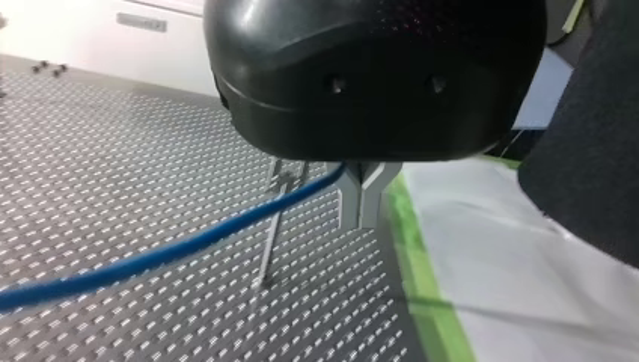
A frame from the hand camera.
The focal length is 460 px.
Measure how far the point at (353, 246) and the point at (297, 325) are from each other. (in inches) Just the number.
5.8
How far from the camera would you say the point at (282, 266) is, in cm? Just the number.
47.4
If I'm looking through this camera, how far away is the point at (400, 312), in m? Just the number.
0.457
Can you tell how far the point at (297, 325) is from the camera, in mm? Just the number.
410
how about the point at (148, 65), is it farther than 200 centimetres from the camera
No
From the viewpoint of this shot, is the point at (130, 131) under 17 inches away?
No
